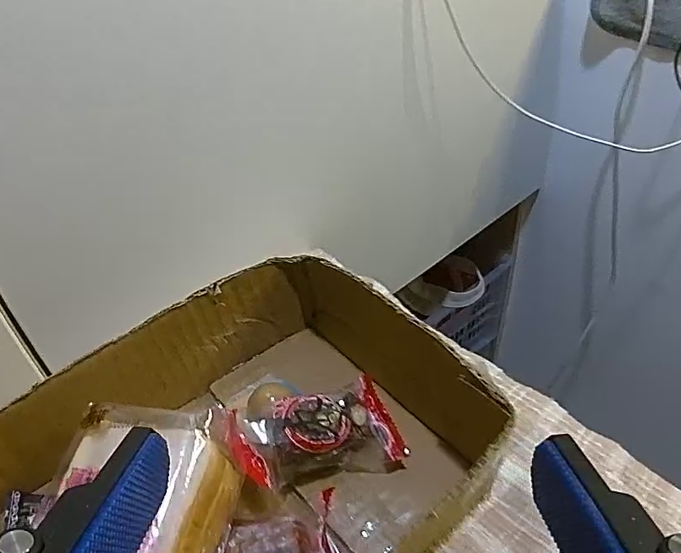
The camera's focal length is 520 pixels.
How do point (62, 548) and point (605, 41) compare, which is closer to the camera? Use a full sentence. Between point (605, 41) and point (62, 548), the nearer to the camera turns out to be point (62, 548).
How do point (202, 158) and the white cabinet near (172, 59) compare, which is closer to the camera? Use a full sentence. Between the white cabinet near (172, 59) and point (202, 158), the nearer to the camera turns out to be the white cabinet near (172, 59).
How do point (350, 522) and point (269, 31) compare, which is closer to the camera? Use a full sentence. Between point (269, 31) and point (350, 522), the nearer to the camera turns out to be point (350, 522).
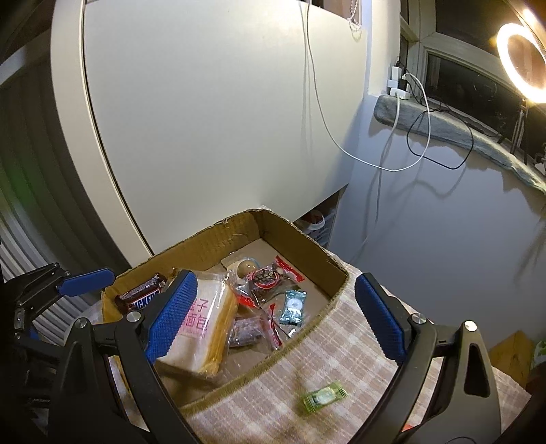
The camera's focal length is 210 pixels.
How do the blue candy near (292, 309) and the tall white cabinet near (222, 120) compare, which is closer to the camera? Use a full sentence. Between the tall white cabinet near (222, 120) and the blue candy near (292, 309), the nearer to the camera turns out to be the blue candy.
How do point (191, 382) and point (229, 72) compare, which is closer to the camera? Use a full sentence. Between point (229, 72) and point (191, 382), the nearer to the camera turns out to be point (191, 382).
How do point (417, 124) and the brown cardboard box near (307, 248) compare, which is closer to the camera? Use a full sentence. Between the brown cardboard box near (307, 248) and point (417, 124), the nearer to the camera turns out to be the brown cardboard box near (307, 248).
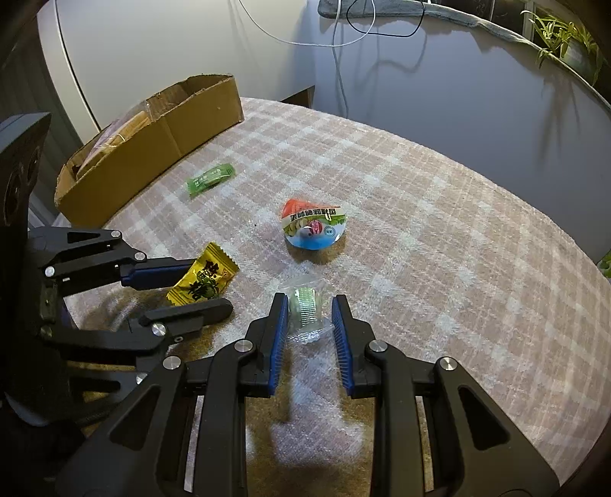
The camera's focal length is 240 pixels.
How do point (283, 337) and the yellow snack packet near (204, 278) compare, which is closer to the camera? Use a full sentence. Between the yellow snack packet near (204, 278) and point (283, 337), the nearer to the camera turns out to be point (283, 337).
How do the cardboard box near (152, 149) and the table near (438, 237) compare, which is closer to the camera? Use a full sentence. Between the table near (438, 237) and the cardboard box near (152, 149), the nearer to the camera turns out to be the table.
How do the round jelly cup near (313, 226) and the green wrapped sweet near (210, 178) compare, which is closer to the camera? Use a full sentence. Between the green wrapped sweet near (210, 178) and the round jelly cup near (313, 226), the nearer to the camera turns out to be the round jelly cup.
